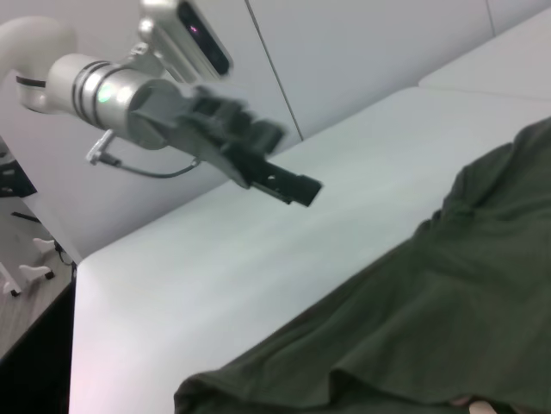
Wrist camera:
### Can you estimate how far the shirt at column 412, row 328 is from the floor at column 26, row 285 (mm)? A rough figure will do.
3201 millimeters

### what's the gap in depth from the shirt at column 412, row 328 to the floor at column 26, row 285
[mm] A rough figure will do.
2757 millimeters

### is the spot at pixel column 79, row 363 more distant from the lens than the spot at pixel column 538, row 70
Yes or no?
no

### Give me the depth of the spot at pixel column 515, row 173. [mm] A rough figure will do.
479 millimeters

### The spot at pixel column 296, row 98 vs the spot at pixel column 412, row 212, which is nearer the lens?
the spot at pixel column 412, row 212

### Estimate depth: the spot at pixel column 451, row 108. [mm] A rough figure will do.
701 millimeters

